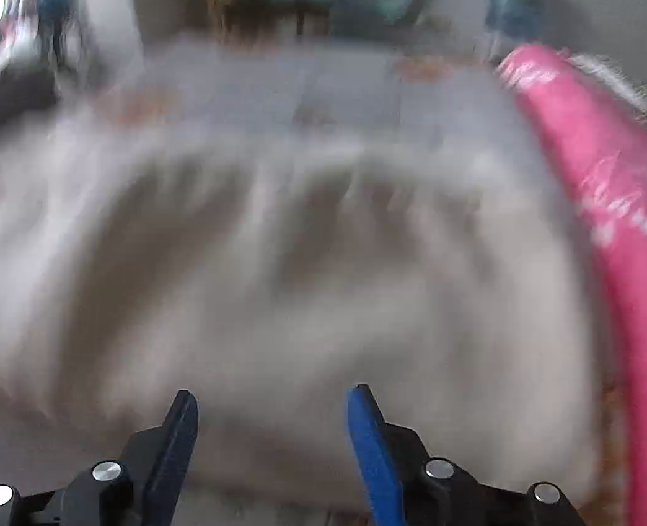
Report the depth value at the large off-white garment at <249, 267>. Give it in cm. I'd say 17.9cm.
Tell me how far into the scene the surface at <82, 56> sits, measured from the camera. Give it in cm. 153.3cm from the camera.
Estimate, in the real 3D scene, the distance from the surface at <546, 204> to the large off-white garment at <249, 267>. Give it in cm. Just about 19.4cm.
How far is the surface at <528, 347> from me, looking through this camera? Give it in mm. That's 157mm.
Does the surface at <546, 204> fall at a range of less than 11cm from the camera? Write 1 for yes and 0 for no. 0
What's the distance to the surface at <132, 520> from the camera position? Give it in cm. 5.3cm or so.
